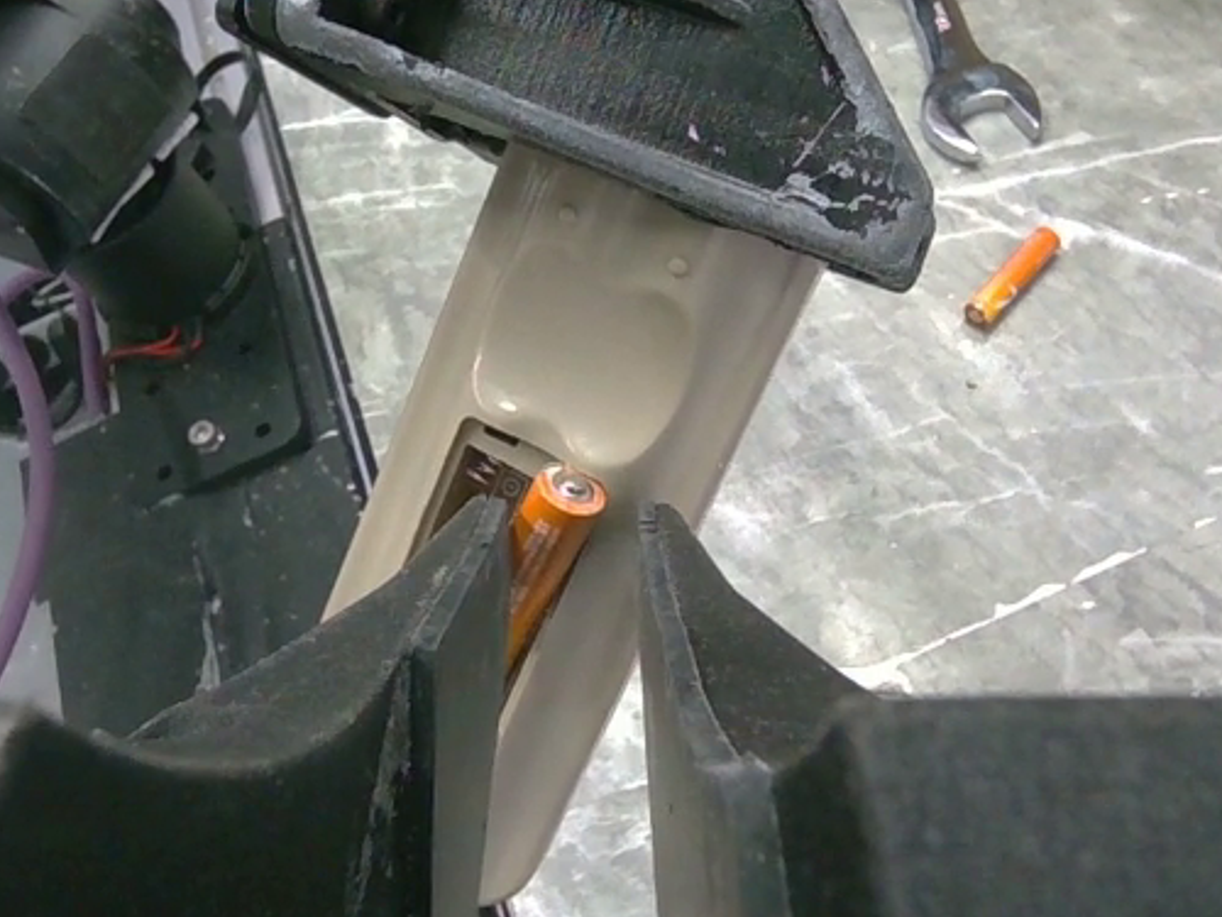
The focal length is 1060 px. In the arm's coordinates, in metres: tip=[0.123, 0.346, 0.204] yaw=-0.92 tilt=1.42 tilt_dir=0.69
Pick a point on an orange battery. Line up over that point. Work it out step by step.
Orange battery: at (1013, 277)
Going straight down, the gripper lands at: (569, 521)
Error right in the image: about 0.108 m
Error up in the image: about 0.164 m
Image right, in the arm's axes = (cos(yaw), sin(yaw)) = (cos(-0.92), sin(-0.92)) = (0.606, -0.796)
Image up, in the arm's axes = (-sin(yaw), cos(yaw)) = (0.796, 0.606)
Move = error right * image right + error up * image up = 0.108 * (0.606, -0.796) + 0.164 * (0.796, 0.606) = (0.196, 0.013) m
Goal = tip + move = (0.123, 0.346) + (0.196, 0.013) = (0.319, 0.359) m
Distance to move = sqrt(0.196^2 + 0.013^2) = 0.196 m
Lined up before the move (within 0.02 m)? 0.196 >= 0.02, so no
